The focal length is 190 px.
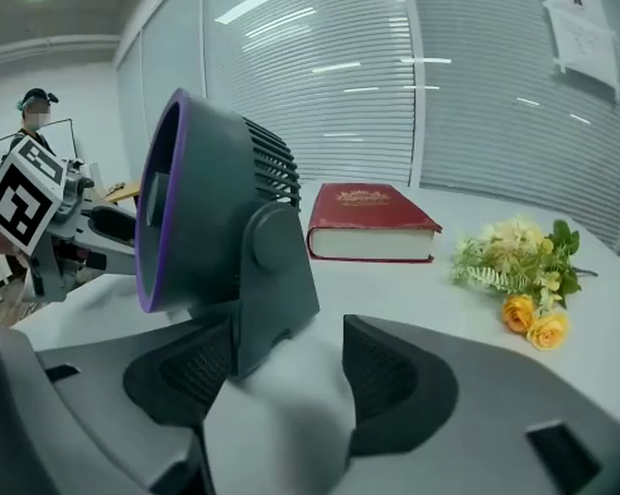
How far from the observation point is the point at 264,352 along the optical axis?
0.402ft

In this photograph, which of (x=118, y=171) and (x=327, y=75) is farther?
(x=118, y=171)

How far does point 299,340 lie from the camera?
0.160 m

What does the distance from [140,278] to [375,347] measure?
162 millimetres

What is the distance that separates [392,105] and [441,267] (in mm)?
616

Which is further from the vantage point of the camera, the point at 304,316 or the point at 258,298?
the point at 304,316

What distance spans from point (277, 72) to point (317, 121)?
0.314 metres

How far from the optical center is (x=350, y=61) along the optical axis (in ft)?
1.697

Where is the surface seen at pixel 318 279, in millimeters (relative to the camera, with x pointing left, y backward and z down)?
(-11, -232, 39)

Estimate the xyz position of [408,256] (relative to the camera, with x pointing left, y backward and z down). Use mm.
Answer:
(-135, -254, 15)

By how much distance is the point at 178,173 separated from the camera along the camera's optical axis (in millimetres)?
58

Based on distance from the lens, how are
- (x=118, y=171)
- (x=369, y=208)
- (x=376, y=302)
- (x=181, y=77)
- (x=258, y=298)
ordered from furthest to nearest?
(x=118, y=171)
(x=181, y=77)
(x=369, y=208)
(x=376, y=302)
(x=258, y=298)

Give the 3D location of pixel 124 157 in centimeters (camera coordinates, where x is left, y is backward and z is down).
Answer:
(263.8, -177.5, -124.2)

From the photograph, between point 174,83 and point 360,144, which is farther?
point 174,83

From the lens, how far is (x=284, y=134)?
0.770 meters

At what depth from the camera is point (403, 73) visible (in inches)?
18.84

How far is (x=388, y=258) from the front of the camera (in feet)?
0.848

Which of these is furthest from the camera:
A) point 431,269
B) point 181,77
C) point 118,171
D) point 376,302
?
point 118,171

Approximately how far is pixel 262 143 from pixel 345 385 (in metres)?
0.172

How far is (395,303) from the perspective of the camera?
19.6 centimetres

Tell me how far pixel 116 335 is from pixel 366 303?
263mm

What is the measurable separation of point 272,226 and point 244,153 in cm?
4.7

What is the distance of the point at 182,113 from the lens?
6.0 cm
